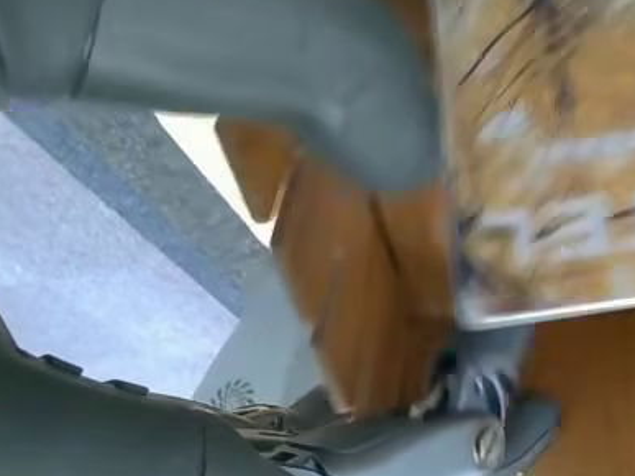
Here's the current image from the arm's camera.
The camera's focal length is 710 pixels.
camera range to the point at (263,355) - 1234 millimetres
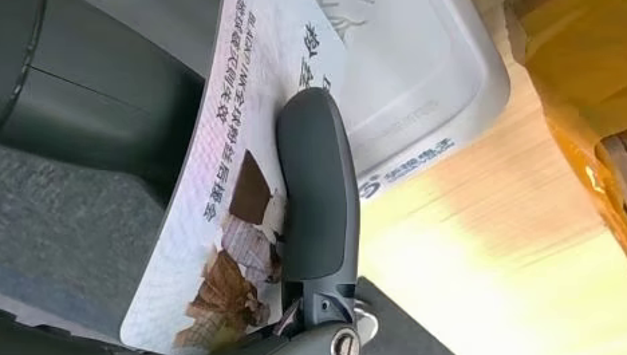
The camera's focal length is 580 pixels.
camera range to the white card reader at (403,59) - 165 millimetres
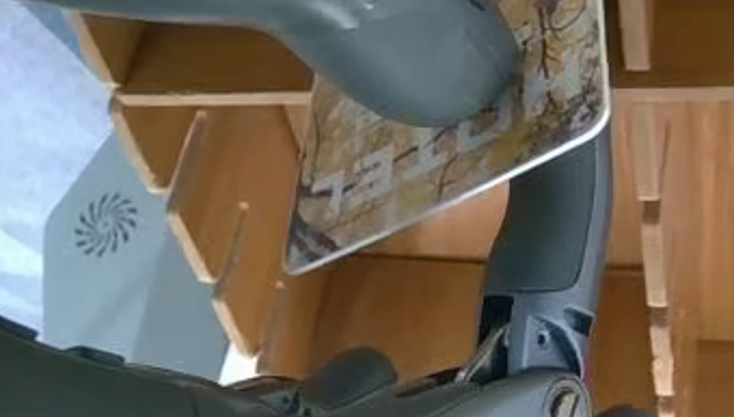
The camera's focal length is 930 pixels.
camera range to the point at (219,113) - 201 millimetres
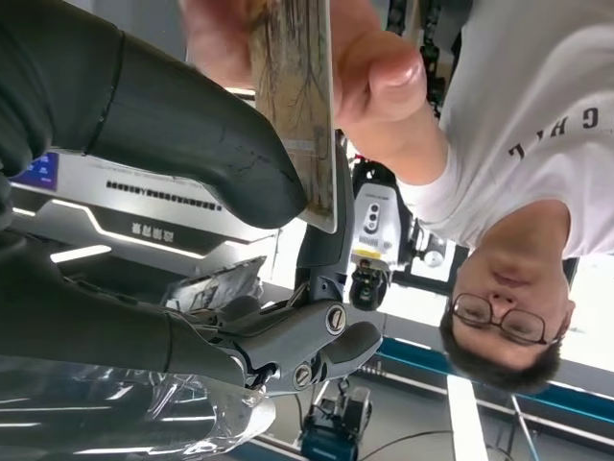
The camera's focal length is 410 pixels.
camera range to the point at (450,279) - 5058 millimetres
